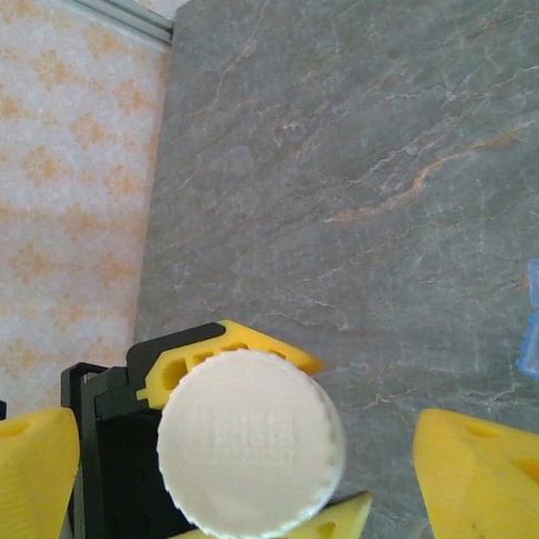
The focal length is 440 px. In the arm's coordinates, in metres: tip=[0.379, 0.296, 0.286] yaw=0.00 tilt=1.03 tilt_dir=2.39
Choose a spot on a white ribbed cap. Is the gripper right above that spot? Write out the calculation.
White ribbed cap: pixel (252, 437)
Going straight down, the gripper lands at: (297, 422)
Offset right in the picture ≈ -0.009 m
Offset up in the picture ≈ -0.004 m
Picture right, in the arm's axes = (cos(yaw), sin(yaw)) = (cos(0.00), sin(0.00)) = (1.000, 0.000)
Picture up, in the arm's axes = (-sin(yaw), cos(yaw)) = (0.000, 1.000)
Move = offset right · picture right + offset up · picture up = -0.009 · (1.000, 0.000) + (-0.004) · (0.000, 1.000) = (-0.009, -0.004) m
Goal = tip + move = (0.379, 0.296) + (-0.009, -0.004) = (0.370, 0.292) m
Distance to move = √((-0.009)² + (-0.004)²) = 0.010 m
Lined up (within 0.02 m)? 0.010 < 0.02, so yes
